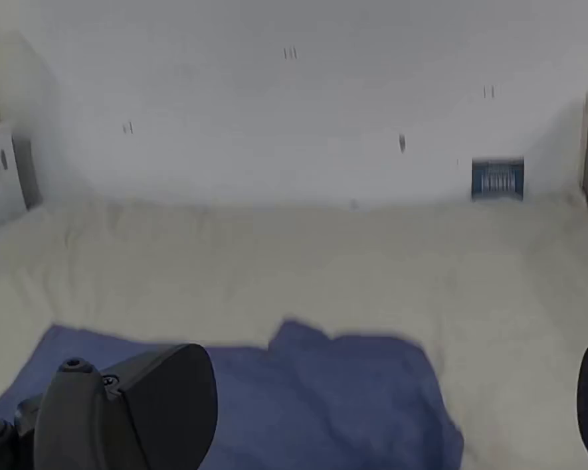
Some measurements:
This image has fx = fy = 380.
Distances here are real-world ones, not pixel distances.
dist pixel (455,20) to pixel (291,121):
59.5 cm.
depth of pixel (462,10):
88.7 cm.
pixel (449,176) distance from lens:
109.9 cm.
